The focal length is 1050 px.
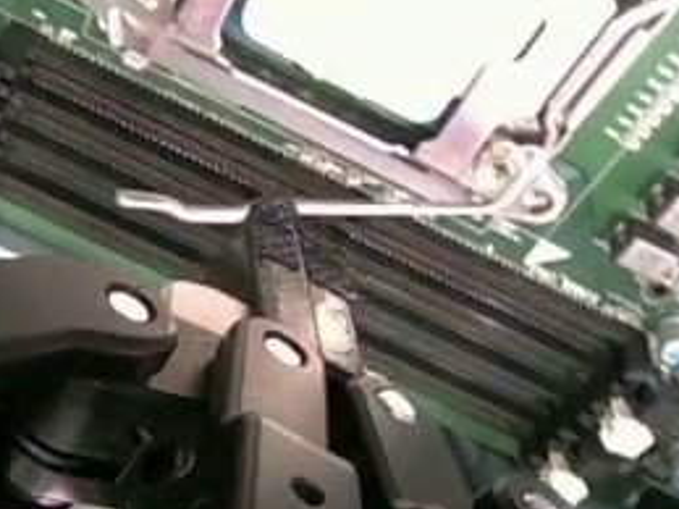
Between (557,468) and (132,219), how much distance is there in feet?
0.343

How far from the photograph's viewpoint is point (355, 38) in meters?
0.179

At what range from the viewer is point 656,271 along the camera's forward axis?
205 mm

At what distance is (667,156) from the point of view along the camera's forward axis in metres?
0.198

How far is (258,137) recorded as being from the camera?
0.666 feet

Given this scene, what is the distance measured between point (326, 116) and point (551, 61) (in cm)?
3.9

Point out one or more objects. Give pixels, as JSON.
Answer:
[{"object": "thin wire lever", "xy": [176, 208]}]

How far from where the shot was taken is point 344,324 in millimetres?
140

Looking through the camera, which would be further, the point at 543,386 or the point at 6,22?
the point at 543,386

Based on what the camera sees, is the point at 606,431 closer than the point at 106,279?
No

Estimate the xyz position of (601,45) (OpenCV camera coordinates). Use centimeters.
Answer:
(4.2, -3.4, 18.0)

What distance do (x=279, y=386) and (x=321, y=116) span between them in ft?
0.294

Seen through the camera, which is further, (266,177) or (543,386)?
(543,386)

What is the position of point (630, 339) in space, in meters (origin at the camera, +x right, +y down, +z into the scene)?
(0.058, 0.018, 0.218)

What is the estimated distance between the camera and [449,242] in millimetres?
212

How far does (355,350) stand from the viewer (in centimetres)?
13.5

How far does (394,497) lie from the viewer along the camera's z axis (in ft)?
0.344

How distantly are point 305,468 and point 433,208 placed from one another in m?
0.118
